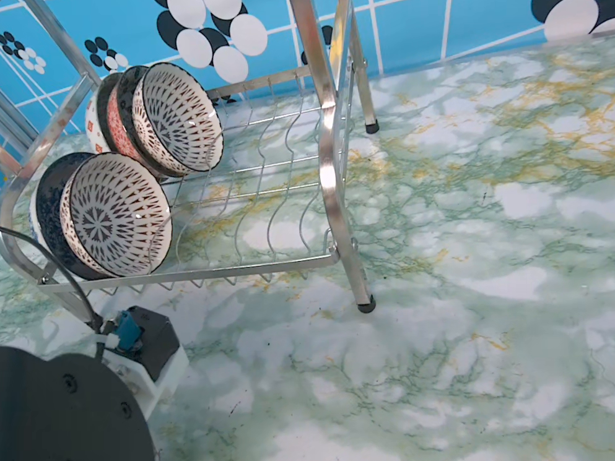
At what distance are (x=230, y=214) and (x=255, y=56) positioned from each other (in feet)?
0.843

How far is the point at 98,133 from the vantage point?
423 millimetres

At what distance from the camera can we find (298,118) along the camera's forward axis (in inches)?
22.99

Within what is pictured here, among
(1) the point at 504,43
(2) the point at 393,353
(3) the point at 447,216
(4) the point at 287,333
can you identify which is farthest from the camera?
(1) the point at 504,43

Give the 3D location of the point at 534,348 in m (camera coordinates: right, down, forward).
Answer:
(0.171, 0.085, 0.316)

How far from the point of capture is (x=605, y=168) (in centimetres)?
40.3

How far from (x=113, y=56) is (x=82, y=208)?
36.1 centimetres

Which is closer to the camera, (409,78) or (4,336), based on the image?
(4,336)

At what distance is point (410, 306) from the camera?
36.4cm

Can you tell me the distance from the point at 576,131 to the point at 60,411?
495 millimetres

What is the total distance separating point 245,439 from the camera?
328 millimetres

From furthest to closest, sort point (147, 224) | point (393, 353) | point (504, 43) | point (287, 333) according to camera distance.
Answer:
point (504, 43) → point (147, 224) → point (287, 333) → point (393, 353)

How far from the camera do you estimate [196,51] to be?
63.8 cm

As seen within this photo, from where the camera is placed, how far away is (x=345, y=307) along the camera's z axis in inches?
14.95

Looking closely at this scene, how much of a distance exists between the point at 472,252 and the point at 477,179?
8.8 centimetres

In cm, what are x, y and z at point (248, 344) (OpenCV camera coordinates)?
(-5.5, 10.1, 38.3)

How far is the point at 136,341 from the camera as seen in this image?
24.4cm

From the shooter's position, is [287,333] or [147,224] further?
[147,224]

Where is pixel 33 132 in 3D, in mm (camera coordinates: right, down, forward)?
(-538, -179, 806)

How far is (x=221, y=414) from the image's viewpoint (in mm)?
346

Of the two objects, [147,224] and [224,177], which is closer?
[147,224]

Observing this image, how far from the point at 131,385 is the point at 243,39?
51.3 centimetres

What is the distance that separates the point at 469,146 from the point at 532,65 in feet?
0.483
